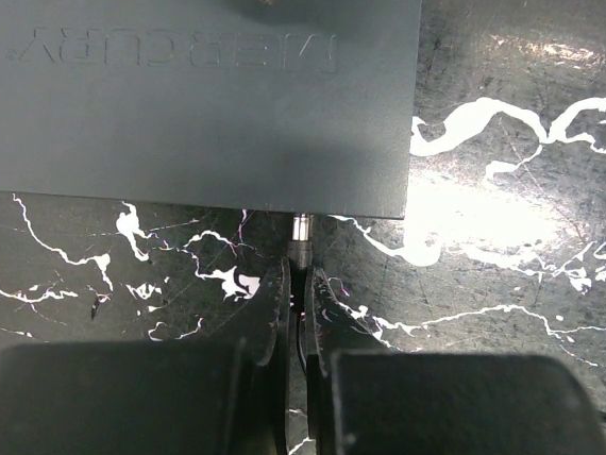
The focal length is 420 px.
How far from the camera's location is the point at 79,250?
0.164 metres

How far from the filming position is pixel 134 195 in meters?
0.135

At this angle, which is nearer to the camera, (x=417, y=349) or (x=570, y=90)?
(x=417, y=349)

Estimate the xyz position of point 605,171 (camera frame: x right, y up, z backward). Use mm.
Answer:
(108, 20, -144)

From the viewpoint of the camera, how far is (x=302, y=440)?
160mm

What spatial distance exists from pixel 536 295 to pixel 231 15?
0.142 m

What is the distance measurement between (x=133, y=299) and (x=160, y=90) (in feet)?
0.265

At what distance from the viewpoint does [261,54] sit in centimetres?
12.8

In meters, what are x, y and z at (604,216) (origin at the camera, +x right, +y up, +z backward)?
(0.108, 0.004, -0.145)

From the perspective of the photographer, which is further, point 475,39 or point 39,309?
point 39,309

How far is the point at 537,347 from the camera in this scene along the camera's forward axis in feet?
0.493

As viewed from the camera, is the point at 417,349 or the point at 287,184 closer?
the point at 417,349

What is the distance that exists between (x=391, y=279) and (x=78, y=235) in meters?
0.123

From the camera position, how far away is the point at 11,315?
168 mm

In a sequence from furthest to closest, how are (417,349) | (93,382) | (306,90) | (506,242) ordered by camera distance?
(506,242), (306,90), (417,349), (93,382)

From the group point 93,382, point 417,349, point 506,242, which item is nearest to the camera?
point 93,382

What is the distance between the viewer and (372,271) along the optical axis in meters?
0.154

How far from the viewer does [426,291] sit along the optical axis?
0.500 ft

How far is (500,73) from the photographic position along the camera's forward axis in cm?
14.6

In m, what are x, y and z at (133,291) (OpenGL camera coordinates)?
(-0.066, -0.025, -0.163)

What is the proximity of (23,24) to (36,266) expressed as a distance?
89 millimetres

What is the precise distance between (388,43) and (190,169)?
73 mm

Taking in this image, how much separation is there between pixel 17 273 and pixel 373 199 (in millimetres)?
145
